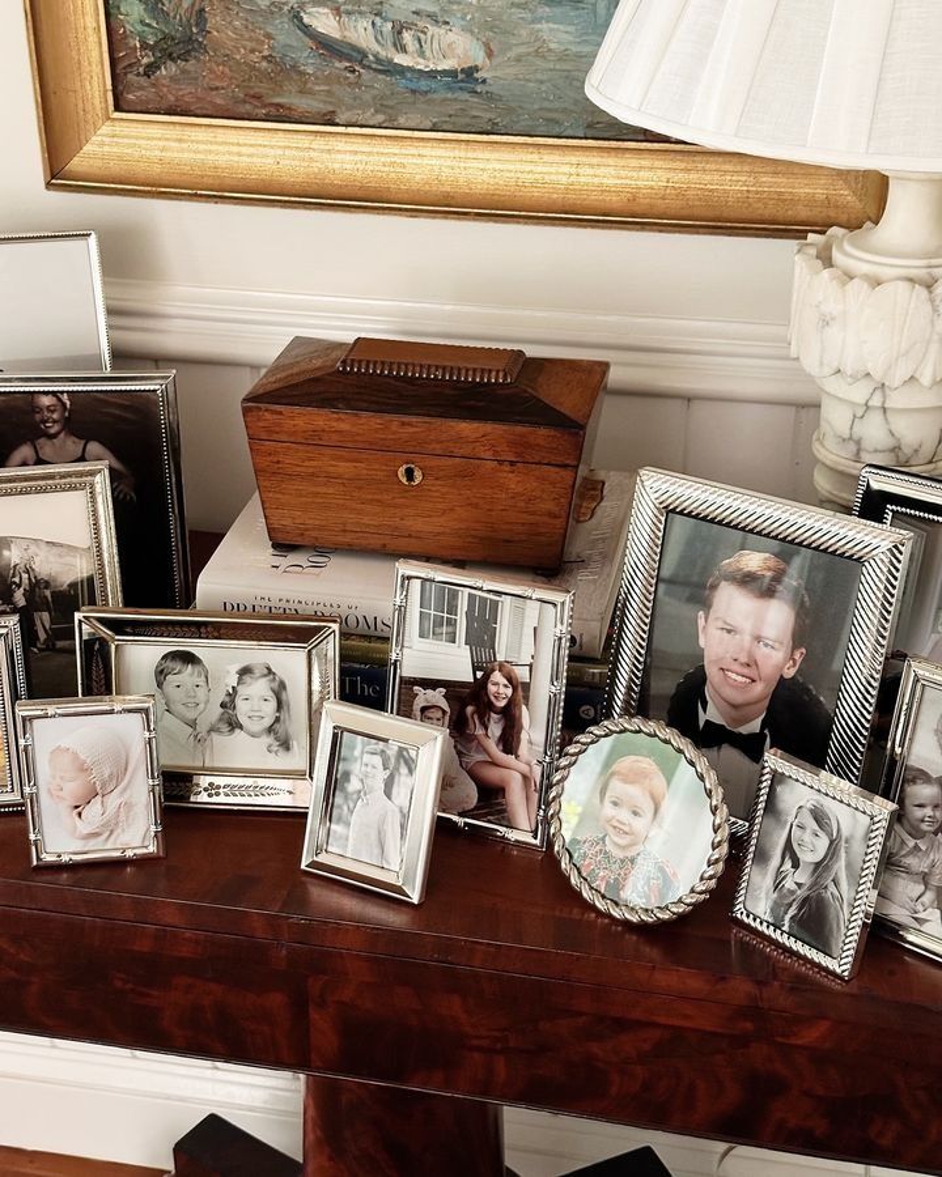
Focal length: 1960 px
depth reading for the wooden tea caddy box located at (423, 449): 1.51 meters
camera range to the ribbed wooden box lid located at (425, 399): 1.50 meters
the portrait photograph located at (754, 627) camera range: 1.40 meters
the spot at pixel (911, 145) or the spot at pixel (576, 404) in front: the spot at pixel (911, 145)
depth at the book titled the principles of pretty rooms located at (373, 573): 1.56 meters
